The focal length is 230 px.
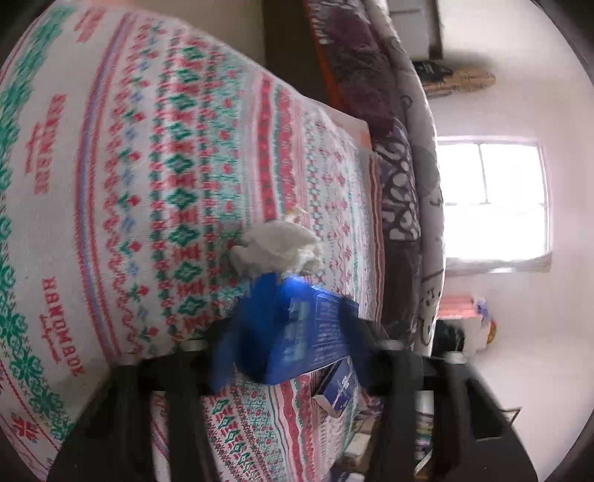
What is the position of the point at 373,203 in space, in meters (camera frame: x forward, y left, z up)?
(0.412, -0.154, 0.081)

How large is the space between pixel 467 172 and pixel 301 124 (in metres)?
2.624

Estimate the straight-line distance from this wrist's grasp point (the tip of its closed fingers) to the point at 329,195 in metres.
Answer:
0.136

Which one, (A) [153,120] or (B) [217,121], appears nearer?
(A) [153,120]

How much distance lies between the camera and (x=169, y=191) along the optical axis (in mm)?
89

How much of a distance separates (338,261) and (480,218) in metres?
2.575

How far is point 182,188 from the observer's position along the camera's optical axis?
0.313 ft

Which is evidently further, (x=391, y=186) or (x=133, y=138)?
(x=391, y=186)

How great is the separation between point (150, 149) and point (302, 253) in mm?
91

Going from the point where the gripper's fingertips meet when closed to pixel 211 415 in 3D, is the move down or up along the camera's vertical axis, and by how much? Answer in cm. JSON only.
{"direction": "down", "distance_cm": 6.6}

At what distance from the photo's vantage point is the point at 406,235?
1.429 feet

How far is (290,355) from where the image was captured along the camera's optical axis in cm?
10.9

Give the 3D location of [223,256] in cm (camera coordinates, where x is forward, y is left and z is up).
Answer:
(11.8, 3.7, -0.5)

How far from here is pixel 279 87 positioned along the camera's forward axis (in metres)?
0.158

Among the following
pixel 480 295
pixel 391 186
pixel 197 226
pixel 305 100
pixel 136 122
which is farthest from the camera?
pixel 480 295

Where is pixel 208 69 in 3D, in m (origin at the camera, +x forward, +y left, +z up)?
(0.097, 0.049, 0.103)

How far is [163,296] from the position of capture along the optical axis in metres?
0.087

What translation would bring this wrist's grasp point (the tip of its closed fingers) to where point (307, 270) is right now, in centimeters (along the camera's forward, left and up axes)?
(0.0, -0.9, 2.0)

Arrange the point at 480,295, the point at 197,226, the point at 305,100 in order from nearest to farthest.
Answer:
the point at 197,226 → the point at 305,100 → the point at 480,295

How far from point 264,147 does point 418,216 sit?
46.5 centimetres

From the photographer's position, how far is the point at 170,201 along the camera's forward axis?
0.091m

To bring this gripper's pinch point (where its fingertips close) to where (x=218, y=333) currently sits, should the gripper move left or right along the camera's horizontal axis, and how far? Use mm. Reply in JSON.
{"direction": "left", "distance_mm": 29}

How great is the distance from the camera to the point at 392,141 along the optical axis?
0.416 metres

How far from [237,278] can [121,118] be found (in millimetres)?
102

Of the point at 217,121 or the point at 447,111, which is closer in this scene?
the point at 217,121

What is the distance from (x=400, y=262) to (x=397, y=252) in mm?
24

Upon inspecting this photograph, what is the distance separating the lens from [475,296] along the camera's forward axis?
6.121 feet
